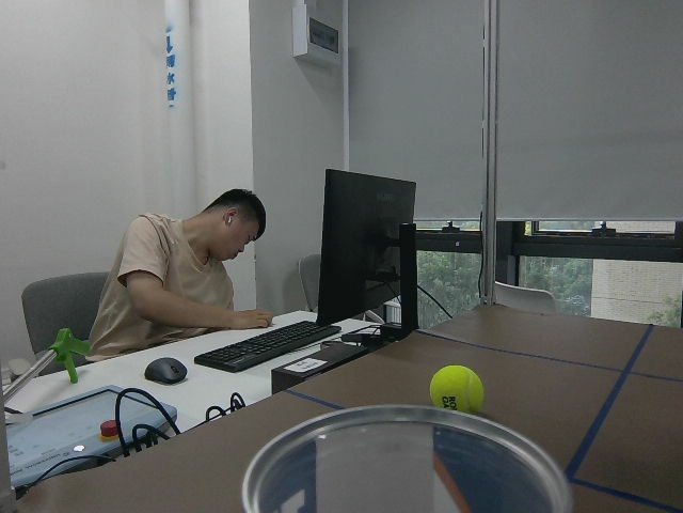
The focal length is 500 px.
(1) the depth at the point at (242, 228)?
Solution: approx. 62.1 in
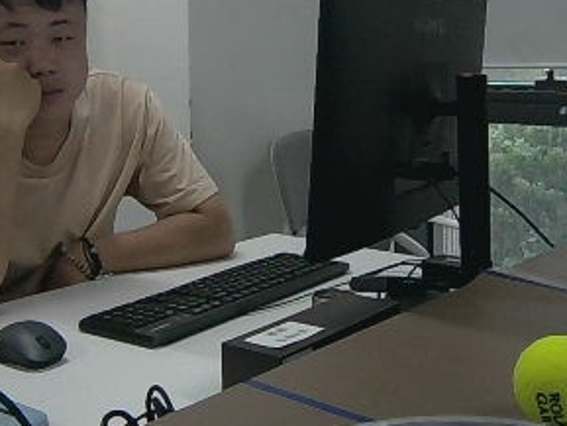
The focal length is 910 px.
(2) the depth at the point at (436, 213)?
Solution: approx. 50.3 in
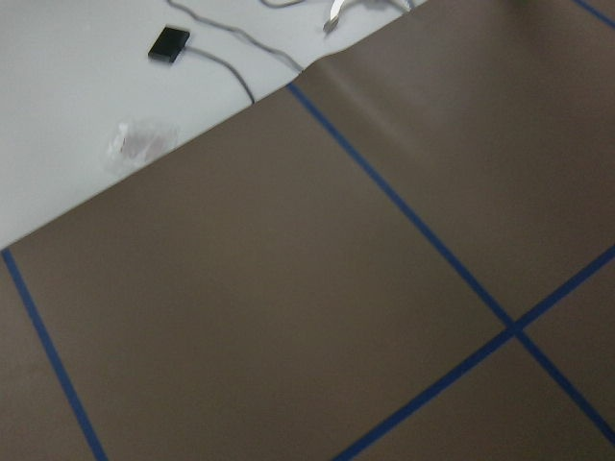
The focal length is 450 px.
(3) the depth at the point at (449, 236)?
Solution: approx. 19.8 in
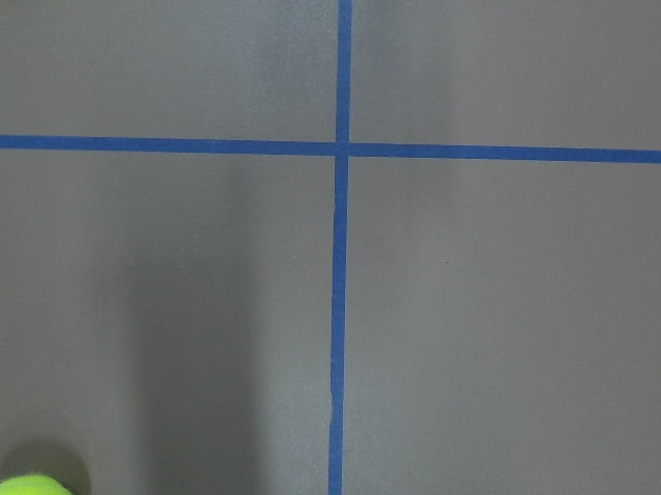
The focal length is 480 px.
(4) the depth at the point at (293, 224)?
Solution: approx. 14.3 in
